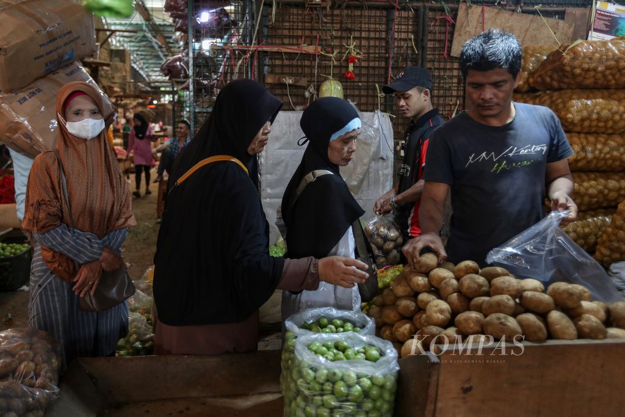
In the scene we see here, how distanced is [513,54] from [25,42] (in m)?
2.88

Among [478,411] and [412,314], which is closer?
[478,411]

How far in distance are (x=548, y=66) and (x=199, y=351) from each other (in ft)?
11.5

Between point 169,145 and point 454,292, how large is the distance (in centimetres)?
722

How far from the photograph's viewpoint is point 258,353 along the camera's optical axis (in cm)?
211

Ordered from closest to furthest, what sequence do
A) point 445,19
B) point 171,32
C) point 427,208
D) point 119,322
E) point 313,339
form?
point 313,339 < point 427,208 < point 119,322 < point 445,19 < point 171,32

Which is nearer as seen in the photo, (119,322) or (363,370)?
(363,370)

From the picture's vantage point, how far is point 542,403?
1.37 meters

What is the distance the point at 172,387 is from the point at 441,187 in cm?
148

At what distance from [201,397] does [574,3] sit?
544 centimetres

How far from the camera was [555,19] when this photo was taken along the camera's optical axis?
507cm

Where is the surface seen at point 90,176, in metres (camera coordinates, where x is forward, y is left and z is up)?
(2.46, 1.14, 0.16)

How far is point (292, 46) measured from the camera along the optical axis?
5004 millimetres

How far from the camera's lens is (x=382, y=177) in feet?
17.6

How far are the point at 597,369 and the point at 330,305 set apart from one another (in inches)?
43.5

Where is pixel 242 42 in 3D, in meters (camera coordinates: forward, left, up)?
(5.09, 0.74, 1.75)

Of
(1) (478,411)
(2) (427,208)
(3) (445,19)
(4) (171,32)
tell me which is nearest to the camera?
(1) (478,411)

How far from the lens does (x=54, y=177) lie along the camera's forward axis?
234 centimetres

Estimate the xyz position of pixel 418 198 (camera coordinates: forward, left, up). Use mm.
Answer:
(3379, -744, 73)

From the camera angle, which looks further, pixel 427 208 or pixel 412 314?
pixel 427 208

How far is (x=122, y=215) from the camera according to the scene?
2596 millimetres

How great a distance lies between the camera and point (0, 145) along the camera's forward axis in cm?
786

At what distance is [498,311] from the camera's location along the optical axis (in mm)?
1478
